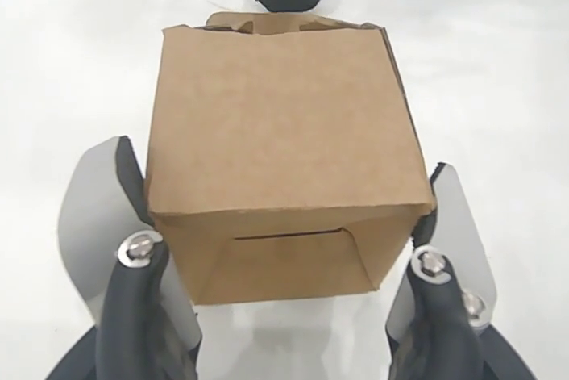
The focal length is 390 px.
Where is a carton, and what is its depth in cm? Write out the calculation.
Pixel: (284, 139)
Edge pixels: (146, 164), (419, 143)
Apparent size = √((419 − 146)² + (164 − 143)²) = 274 px
True size ≈ 7.9 cm
Depth = focal length × true size / apparent size = 390 × 7.9 / 274 = 11.2 cm
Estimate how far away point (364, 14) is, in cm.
28.4
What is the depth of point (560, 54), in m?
0.277
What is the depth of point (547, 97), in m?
0.251
